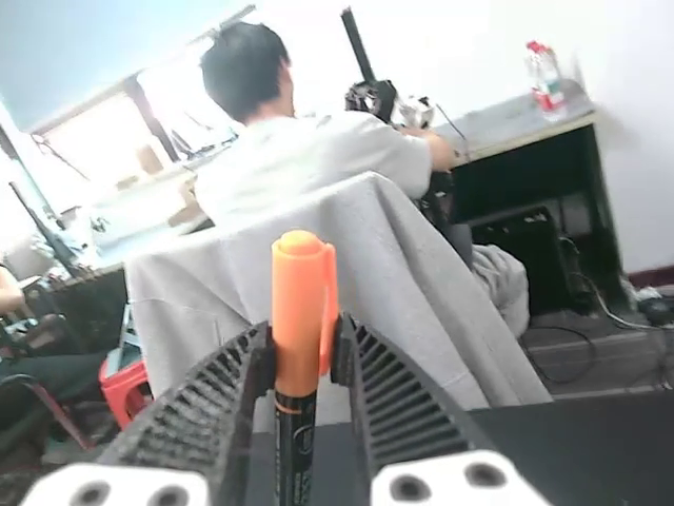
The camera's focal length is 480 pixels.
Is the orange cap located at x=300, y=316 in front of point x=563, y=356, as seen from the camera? yes
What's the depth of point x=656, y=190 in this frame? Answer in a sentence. It's roughly 1.445 m from the lens.
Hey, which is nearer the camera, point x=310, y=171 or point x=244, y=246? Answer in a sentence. Point x=244, y=246 sits closer.
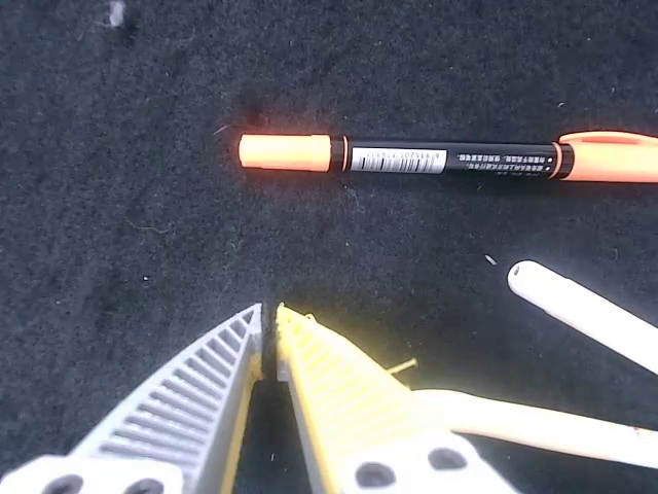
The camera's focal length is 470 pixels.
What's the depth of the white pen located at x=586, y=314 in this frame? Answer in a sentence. It's roughly 0.145 m from the lens.
